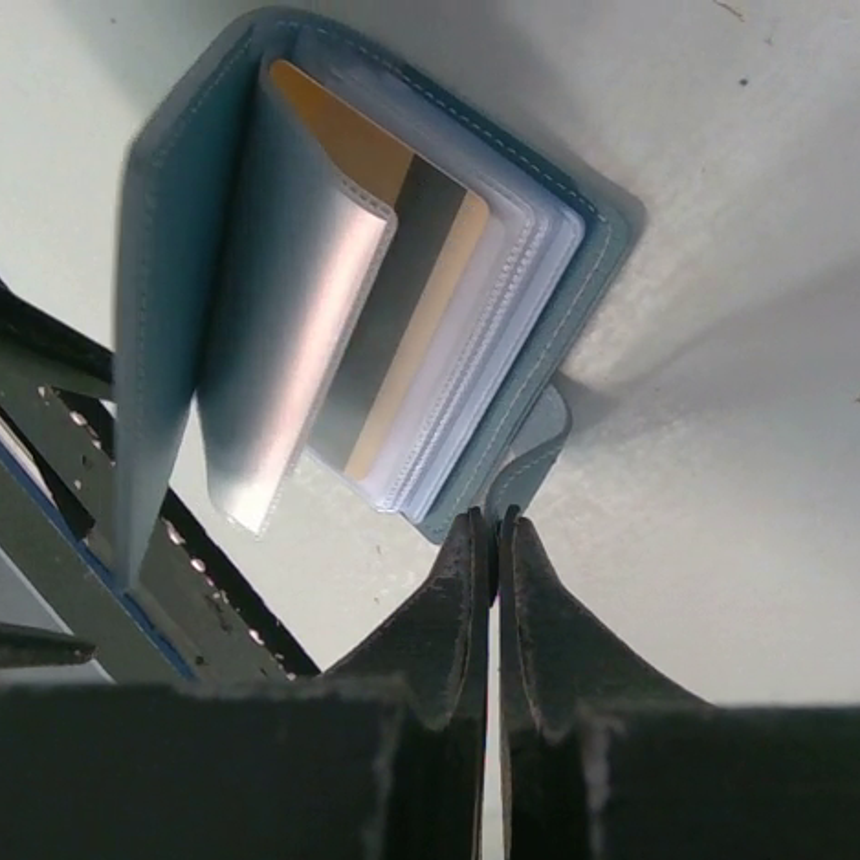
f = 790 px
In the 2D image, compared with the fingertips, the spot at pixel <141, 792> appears lower.
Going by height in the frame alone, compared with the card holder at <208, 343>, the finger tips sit lower.
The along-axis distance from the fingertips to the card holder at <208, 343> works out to 3.9 cm.
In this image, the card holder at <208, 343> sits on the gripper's left.
